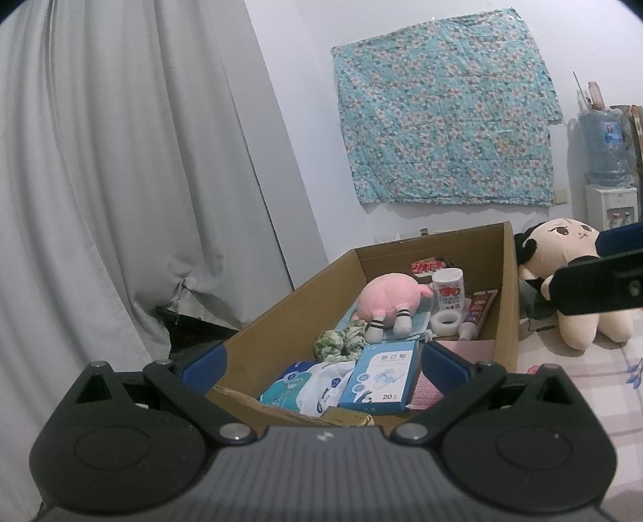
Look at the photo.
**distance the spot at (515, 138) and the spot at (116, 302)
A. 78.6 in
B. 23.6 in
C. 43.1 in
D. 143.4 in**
A.

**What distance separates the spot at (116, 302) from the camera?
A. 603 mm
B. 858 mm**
B.

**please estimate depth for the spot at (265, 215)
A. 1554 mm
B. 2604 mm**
A.

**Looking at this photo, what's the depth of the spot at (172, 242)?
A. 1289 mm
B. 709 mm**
A.

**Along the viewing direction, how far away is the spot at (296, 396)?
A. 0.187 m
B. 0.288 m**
B.

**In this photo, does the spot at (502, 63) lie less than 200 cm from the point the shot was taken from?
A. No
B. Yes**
B.

